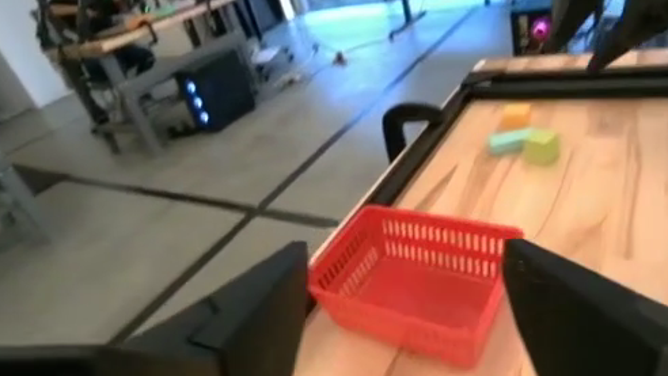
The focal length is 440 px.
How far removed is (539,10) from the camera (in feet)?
7.608

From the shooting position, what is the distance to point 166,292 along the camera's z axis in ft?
6.345

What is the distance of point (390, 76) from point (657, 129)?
3.062m

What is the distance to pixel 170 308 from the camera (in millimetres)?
1830

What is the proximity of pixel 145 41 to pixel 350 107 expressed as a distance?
1.722 meters

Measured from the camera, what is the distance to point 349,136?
9.040 ft

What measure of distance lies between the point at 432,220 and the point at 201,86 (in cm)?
321.1

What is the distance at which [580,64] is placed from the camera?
2.282 ft

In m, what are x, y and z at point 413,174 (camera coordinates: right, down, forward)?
(0.102, -0.017, 0.560)

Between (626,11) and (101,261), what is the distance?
246.8cm

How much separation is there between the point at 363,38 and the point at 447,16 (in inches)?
34.72

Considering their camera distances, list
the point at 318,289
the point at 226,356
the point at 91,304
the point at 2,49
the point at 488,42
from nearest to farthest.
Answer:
the point at 226,356
the point at 318,289
the point at 91,304
the point at 488,42
the point at 2,49

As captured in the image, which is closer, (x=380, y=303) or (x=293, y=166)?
(x=380, y=303)

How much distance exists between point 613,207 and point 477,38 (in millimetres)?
3594

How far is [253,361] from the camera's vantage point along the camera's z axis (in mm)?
72

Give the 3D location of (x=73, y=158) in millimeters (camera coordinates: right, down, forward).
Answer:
(-2188, -253, 3844)

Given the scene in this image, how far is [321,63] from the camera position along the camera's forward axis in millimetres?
4224

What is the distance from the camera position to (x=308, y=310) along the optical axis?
16.06 inches

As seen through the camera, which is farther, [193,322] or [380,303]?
[380,303]

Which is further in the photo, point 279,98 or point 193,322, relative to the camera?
point 279,98

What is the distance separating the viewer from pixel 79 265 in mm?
2337

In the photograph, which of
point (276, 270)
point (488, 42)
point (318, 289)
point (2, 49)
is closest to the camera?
point (276, 270)

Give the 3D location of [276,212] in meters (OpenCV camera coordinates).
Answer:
(-0.285, 0.122, 2.235)
